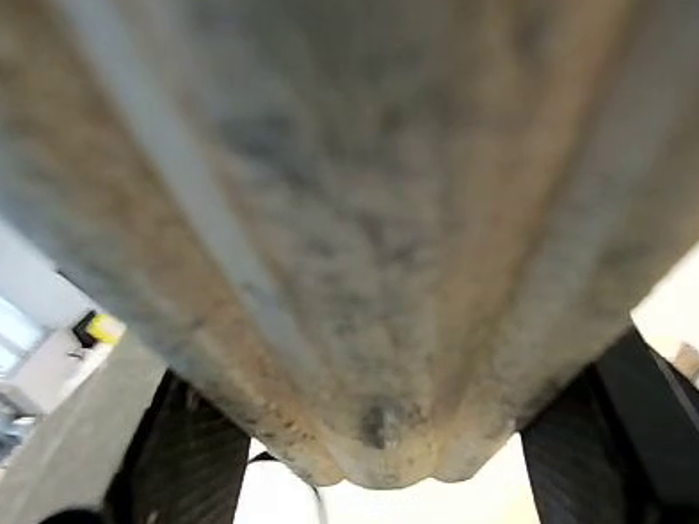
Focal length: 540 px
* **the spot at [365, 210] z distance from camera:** 45mm
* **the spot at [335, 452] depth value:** 83mm
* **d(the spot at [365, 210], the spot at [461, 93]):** 13mm
